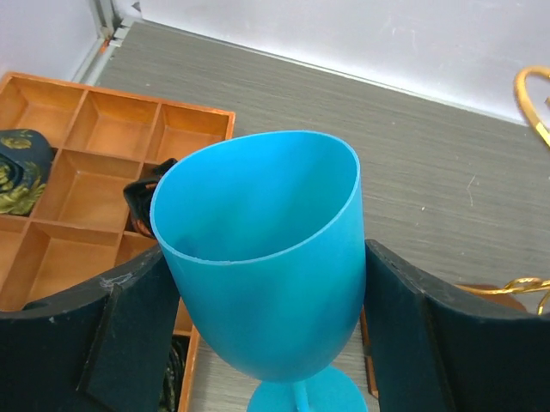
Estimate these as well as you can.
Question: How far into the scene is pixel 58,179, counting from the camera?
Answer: 345 mm

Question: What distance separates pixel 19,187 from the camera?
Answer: 296 mm

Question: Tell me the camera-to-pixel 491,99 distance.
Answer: 563 mm

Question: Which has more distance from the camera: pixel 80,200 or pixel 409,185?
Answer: pixel 409,185

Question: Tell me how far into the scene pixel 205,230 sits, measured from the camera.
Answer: 151 mm

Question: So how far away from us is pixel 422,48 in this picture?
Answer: 506 mm

